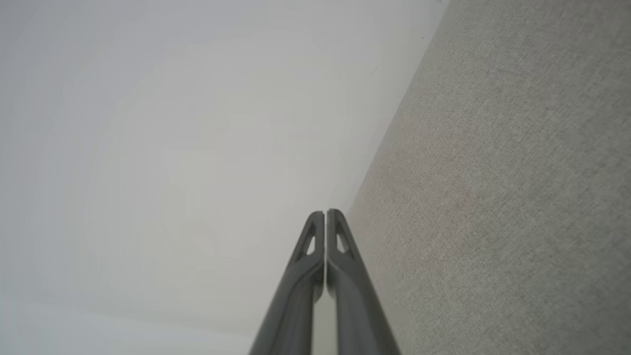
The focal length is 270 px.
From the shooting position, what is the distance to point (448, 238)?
217 mm

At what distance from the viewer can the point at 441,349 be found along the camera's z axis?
0.661 ft

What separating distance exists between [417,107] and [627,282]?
255mm

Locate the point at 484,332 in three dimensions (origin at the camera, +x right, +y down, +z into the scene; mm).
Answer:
(106, 98, 170)

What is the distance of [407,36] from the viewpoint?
502 millimetres

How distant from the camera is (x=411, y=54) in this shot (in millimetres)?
522

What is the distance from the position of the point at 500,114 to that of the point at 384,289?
20.3 cm

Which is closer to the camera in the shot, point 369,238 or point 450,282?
point 450,282

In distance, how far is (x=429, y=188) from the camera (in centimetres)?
25.8

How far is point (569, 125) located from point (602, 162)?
0.03 m

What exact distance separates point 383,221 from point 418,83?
178 mm

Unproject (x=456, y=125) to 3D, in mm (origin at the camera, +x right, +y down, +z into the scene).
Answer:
(127, -47, 243)

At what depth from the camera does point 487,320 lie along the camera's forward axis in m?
0.17

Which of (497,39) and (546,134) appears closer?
(546,134)

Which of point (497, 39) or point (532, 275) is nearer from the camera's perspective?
point (532, 275)

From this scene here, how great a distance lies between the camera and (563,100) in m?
0.15

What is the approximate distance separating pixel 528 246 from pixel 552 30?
14.0 centimetres

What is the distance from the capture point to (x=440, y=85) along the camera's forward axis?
287 millimetres

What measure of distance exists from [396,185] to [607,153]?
209mm

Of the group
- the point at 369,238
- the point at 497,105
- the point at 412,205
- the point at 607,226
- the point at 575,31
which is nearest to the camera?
the point at 607,226

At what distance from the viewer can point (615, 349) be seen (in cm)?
10.9

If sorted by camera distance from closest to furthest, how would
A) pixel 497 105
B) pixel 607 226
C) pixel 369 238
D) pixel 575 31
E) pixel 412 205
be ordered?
pixel 607 226, pixel 575 31, pixel 497 105, pixel 412 205, pixel 369 238

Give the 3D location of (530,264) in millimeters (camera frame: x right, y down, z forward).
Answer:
(122, 49, 152)
